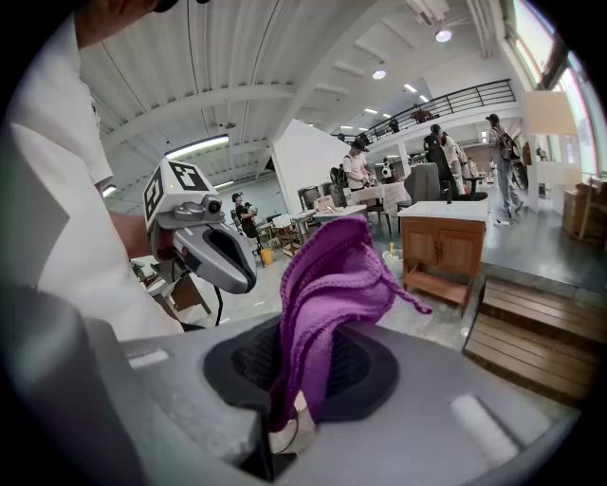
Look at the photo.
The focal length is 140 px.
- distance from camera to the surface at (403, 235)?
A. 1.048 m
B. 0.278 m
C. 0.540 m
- A. 1.048 m
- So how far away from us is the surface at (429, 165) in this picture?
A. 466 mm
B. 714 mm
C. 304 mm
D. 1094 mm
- D. 1094 mm
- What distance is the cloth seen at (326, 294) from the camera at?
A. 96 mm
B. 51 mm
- A. 96 mm
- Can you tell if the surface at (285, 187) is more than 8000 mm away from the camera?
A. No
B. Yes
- A. No
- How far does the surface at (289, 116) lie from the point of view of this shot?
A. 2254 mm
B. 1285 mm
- A. 2254 mm
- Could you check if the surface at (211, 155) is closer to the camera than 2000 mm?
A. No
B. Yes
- A. No
